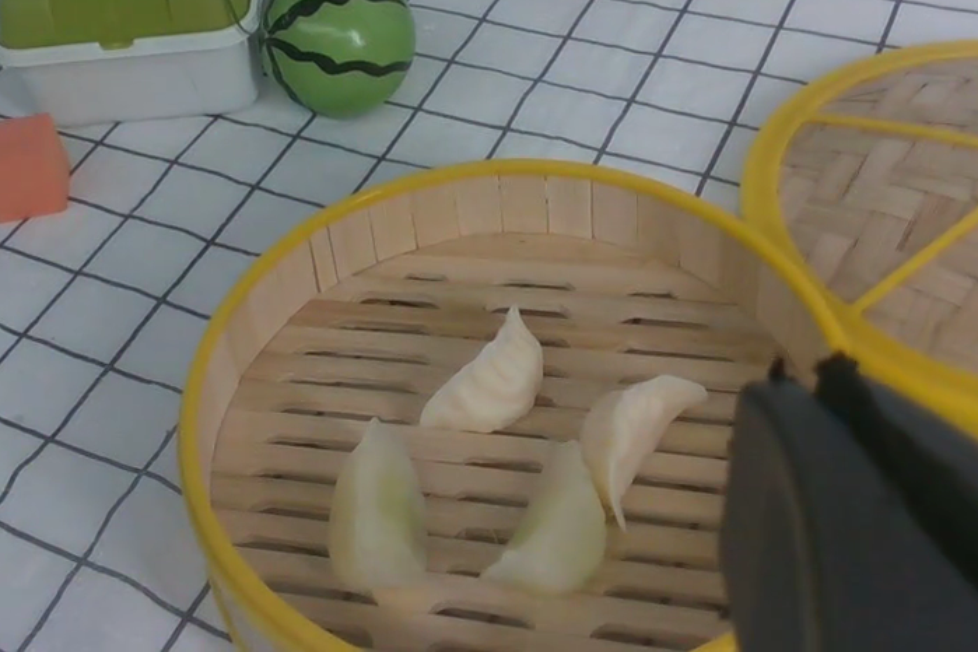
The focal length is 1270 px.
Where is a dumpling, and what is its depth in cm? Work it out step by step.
Location: (486, 398)
Edges: (466, 365), (522, 415)
Apparent size = √((522 - 466)² + (415 - 365)²) = 75 px
True size ≈ 2.7 cm
Distance from the camera = focal length · true size / apparent size = 1270 · 2.7 / 75 = 45.7 cm
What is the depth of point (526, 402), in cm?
45.2
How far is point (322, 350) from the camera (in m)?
0.488
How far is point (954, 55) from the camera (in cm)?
56.4
